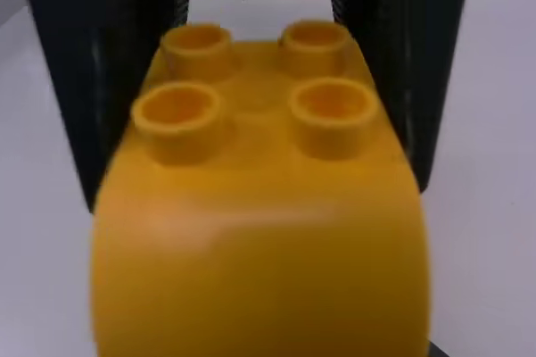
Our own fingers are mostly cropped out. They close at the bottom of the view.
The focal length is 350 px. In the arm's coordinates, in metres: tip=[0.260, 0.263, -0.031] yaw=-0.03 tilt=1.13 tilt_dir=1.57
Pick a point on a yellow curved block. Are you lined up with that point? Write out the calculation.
Yellow curved block: pixel (260, 302)
Where the gripper would land, going straight down: (281, 345)
Error right in the image: about 0.001 m
Error up in the image: about -0.017 m (measured in the arm's xy plane; from this camera angle, the point appears above the landing spot)
Image right, in the arm's axes = (cos(yaw), sin(yaw)) = (cos(-0.03), sin(-0.03)) = (1.000, -0.030)
Image up, in the arm's axes = (-sin(yaw), cos(yaw)) = (0.030, 1.000)
Move = error right * image right + error up * image up = 0.001 * (1.000, -0.030) + (-0.017) * (0.030, 1.000) = (0.000, -0.017) m
Goal = tip + move = (0.260, 0.263) + (0.000, -0.017) = (0.260, 0.246) m
Length of the move = sqrt(0.000^2 + (-0.017)^2) = 0.017 m
Lined up (within 0.02 m)? 0.017 < 0.02, so yes
